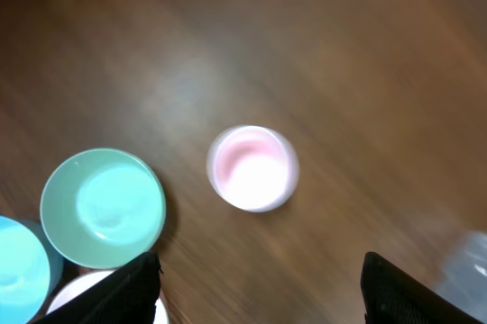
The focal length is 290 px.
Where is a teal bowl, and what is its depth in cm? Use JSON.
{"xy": [103, 202], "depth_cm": 33.0}
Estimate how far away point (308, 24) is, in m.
0.359
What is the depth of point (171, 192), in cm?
33.9
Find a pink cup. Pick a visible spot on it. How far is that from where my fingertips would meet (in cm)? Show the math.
Where the fingertips would meet: at (259, 266), depth ≈ 9.5 cm
Pink cup: at (251, 161), depth ≈ 34.8 cm
Ahead = object depth − fingertip depth = 34.8 − 9.5 = 25.3 cm
Right of the fingertips ≈ -1.3 cm
Down from the fingertips ≈ -3.5 cm
Total distance = √(ahead² + right² + down²) = √(25.3² + (-1.3)² + (-3.5)²) = 25.6 cm
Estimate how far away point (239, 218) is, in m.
0.345
